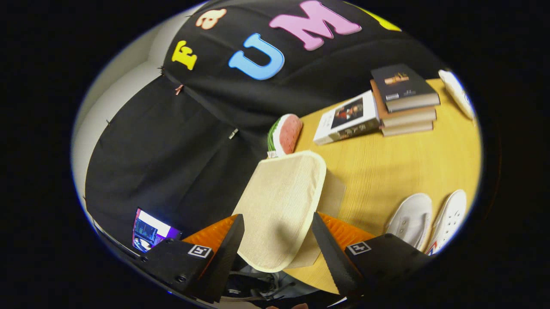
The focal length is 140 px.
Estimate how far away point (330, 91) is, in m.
0.633
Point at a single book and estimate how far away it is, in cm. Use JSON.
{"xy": [347, 117], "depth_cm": 41.1}
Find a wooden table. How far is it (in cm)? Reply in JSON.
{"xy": [387, 167], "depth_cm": 27.0}
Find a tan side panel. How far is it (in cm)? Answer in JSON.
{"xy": [333, 192], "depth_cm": 28.2}
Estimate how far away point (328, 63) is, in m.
0.486
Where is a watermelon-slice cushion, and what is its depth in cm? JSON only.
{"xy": [285, 134], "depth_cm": 62.0}
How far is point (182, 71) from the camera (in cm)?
68.8
